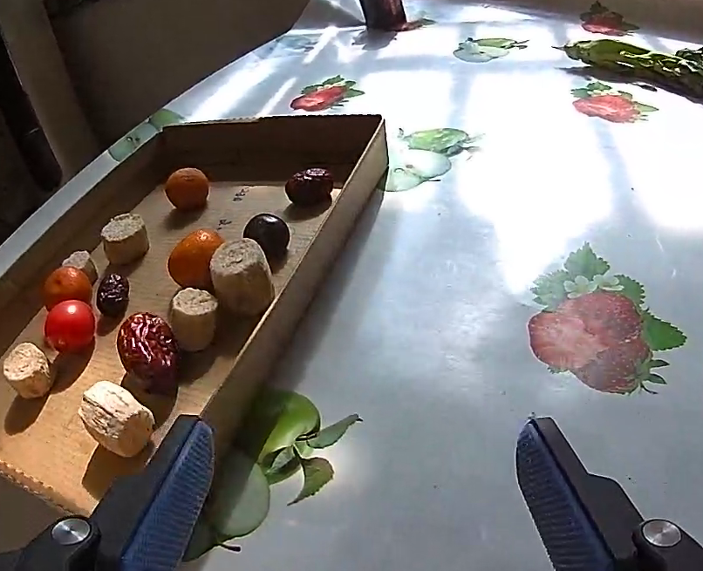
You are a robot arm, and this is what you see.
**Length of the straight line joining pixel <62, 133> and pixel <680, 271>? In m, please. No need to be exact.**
Around 2.00 m, point to point.

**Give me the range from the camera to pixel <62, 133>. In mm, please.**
I'd estimate 1715 mm.

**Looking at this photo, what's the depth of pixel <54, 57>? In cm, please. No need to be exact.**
About 162 cm from the camera.

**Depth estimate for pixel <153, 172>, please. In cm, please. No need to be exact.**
It's about 41 cm away.

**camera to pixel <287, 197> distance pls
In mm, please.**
About 354 mm.

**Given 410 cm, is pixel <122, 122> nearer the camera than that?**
yes

